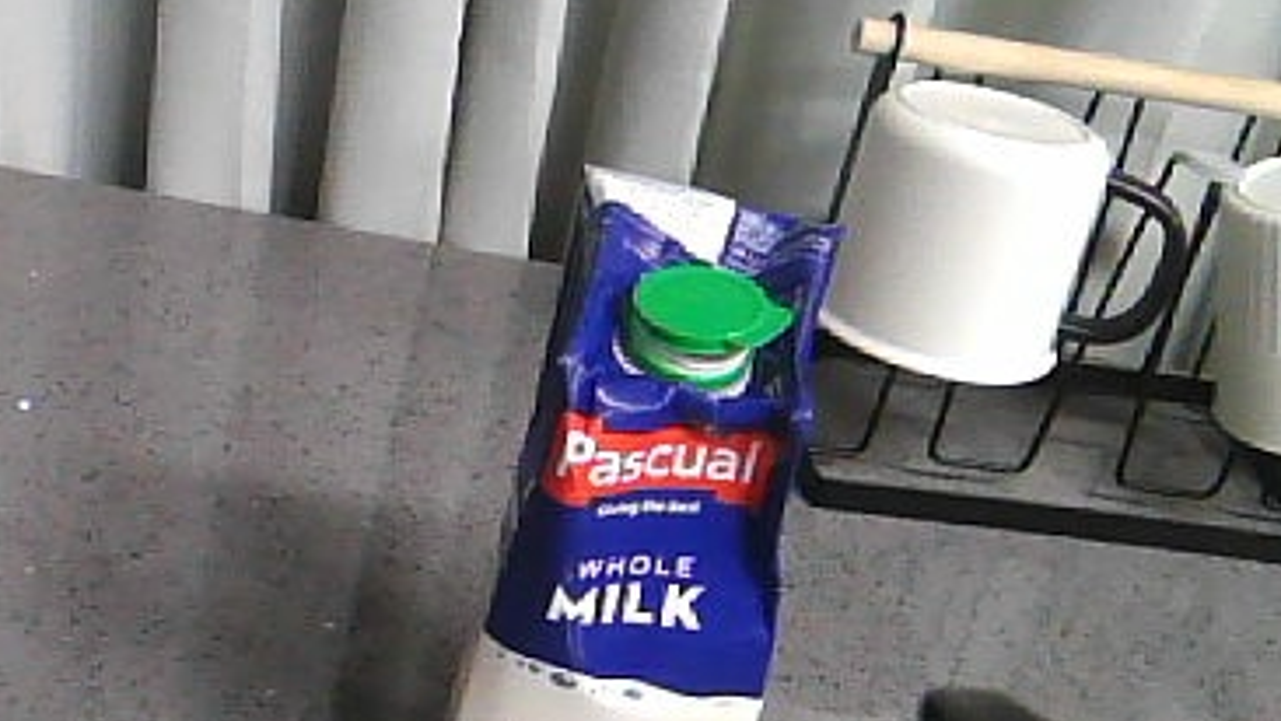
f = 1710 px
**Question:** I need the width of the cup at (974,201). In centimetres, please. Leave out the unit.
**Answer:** 13.1

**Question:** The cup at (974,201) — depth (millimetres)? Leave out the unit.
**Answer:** 603

